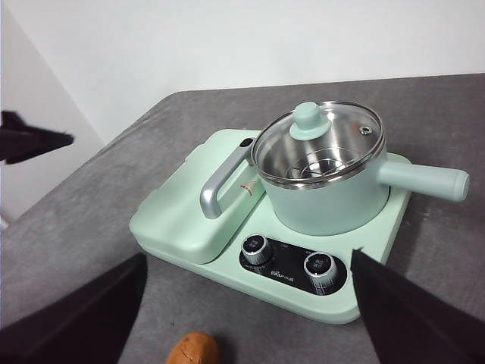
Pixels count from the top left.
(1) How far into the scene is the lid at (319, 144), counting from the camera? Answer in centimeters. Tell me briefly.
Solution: The range from the camera to the lid at (319, 144) is 39.0 centimeters.
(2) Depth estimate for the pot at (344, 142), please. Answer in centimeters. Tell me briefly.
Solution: The pot at (344, 142) is at a depth of 38.1 centimeters.
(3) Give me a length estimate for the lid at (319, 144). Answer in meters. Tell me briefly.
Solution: The object referred to as the lid at (319, 144) is roughly 0.151 meters long.
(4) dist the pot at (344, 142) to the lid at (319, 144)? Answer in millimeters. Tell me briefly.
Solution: A string stretched from the pot at (344, 142) to the lid at (319, 144) would measure 27 millimeters.
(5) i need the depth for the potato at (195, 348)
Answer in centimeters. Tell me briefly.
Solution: The potato at (195, 348) lies at roughly 36.8 centimeters from the camera.
